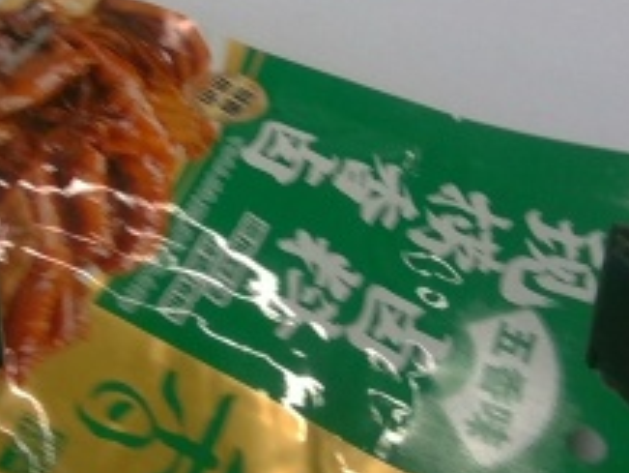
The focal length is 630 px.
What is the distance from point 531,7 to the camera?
24.2 cm

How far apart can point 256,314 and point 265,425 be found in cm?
2.7

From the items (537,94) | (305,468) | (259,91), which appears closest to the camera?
(305,468)

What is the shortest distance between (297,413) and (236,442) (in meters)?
0.02

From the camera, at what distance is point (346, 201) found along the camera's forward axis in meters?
0.18

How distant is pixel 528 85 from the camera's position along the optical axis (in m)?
0.22

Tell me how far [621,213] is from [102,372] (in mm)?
147

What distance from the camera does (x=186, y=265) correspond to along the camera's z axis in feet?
0.54

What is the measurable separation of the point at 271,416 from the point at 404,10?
0.519ft

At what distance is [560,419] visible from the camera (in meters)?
0.15

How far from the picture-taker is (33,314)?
0.15 meters

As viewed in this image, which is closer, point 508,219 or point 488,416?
point 488,416

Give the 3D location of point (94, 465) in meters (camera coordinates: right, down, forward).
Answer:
(-0.051, 0.053, 0.143)

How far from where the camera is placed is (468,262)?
0.574 ft

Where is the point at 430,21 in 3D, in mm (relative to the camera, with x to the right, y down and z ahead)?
(42, -78, 233)

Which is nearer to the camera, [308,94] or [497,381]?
[497,381]

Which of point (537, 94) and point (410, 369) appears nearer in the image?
point (410, 369)

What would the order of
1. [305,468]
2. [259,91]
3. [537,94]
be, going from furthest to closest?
[537,94], [259,91], [305,468]

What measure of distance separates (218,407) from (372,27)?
148 millimetres

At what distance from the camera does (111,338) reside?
0.505 feet

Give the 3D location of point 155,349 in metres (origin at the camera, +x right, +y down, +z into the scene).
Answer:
(-0.040, 0.028, 0.154)

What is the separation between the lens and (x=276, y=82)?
0.664 feet

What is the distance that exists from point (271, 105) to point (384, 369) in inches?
3.45
